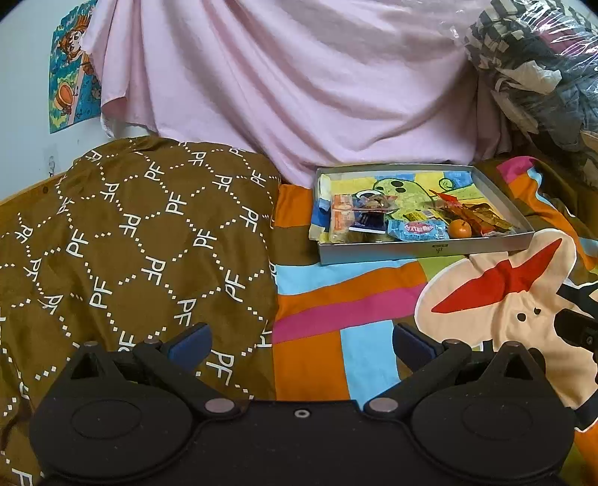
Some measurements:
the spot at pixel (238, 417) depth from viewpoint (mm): 56
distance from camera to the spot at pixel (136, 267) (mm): 277
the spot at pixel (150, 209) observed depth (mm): 322
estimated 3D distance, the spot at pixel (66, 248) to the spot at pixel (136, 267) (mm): 95
